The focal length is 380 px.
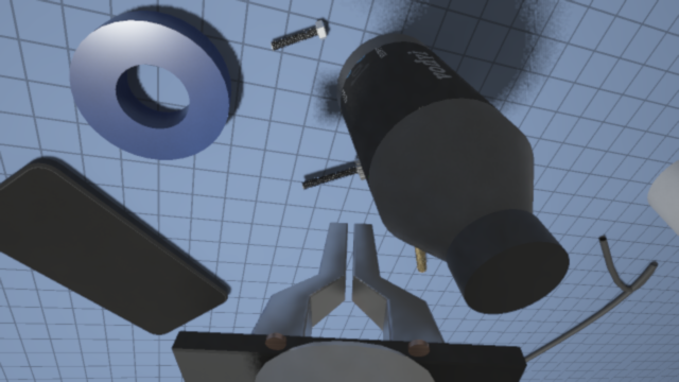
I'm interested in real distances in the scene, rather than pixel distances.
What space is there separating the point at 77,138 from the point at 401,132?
0.178 meters

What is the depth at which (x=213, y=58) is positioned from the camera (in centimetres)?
17.7

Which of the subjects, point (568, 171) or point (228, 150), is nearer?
point (228, 150)

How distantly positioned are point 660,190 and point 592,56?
0.458ft

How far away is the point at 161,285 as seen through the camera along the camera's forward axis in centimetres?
26.9

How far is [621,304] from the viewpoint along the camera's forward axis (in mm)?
401

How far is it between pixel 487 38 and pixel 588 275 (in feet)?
0.883

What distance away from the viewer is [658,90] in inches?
9.68

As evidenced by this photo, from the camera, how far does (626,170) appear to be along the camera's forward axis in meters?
0.284

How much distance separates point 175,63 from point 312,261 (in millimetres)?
170

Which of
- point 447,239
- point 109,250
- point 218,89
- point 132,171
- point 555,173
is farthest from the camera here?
point 555,173

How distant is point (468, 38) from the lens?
0.676 ft

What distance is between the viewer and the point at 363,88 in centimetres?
17.0

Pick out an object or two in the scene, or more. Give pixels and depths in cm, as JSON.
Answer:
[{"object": "bottle", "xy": [449, 173], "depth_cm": 11.6}, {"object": "phone", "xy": [100, 249], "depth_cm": 24.2}, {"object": "bolt", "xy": [300, 36], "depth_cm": 18.7}]

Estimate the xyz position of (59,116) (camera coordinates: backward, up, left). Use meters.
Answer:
(-0.197, 0.038, 0.143)

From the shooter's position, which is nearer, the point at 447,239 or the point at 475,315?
the point at 447,239

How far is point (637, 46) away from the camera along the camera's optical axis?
0.224 meters

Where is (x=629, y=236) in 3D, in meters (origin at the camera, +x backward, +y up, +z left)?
(-0.333, -0.039, -0.252)
